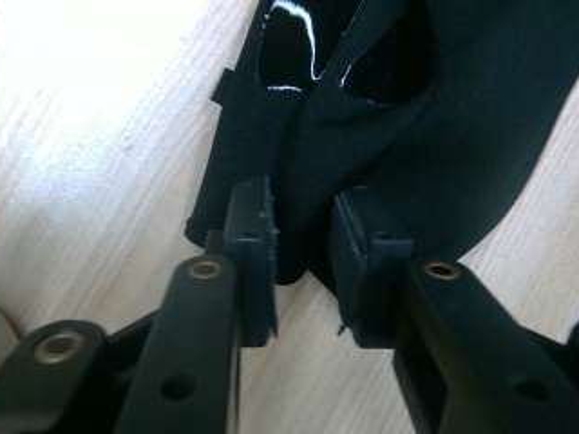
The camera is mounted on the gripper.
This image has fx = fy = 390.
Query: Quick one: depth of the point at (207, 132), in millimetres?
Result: The depth is 122 mm.
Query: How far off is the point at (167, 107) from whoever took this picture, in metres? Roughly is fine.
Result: About 0.12 m.
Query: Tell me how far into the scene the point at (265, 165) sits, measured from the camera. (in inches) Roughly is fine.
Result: About 4 in.
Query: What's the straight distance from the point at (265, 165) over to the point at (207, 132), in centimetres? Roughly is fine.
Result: About 3 cm, straight-line.
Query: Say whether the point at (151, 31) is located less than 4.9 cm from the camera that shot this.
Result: No
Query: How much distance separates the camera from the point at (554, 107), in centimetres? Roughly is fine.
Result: 12 cm, roughly.
